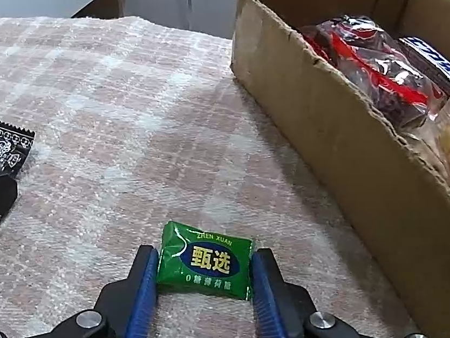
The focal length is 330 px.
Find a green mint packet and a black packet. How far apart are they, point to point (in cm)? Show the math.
Green mint packet: at (203, 261), depth ≈ 11.9 cm
Black packet: at (8, 147), depth ≈ 14.7 cm
Difference across the image ≈ 10.7 cm
Depth difference = 14.7 − 11.9 = 2.8 cm
Total distance = √(difference across the image² + depth difference²) = √(10.7² + 2.8²) = 11.1 cm
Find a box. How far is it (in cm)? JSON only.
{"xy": [413, 222], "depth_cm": 8.8}
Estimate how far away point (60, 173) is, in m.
0.15
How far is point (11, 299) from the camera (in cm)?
11.2
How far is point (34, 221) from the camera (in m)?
0.13
